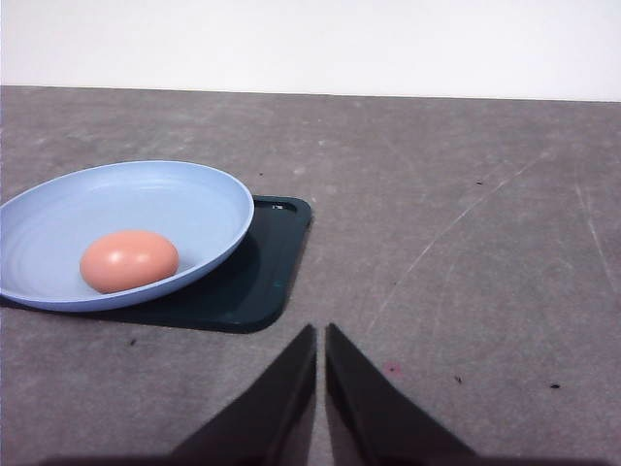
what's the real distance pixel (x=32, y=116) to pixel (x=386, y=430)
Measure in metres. 0.710 m or so.
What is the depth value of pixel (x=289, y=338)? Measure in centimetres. 27.7 cm, roughly.
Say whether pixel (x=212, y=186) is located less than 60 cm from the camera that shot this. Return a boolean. true
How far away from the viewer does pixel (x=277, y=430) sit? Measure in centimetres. 7.1 cm or so.
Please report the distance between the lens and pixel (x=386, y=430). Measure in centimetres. Estimated at 7.2 cm.
